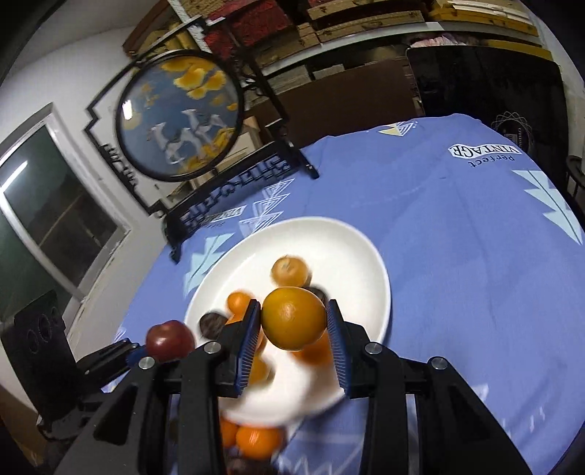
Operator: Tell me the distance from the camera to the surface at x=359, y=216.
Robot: Close to 31.6 centimetres.
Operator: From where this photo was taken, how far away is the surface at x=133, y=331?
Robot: 37.4 centimetres or so.
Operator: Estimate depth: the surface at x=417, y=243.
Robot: 23.8 centimetres.
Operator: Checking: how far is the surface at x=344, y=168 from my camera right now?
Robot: Close to 43.0 centimetres.
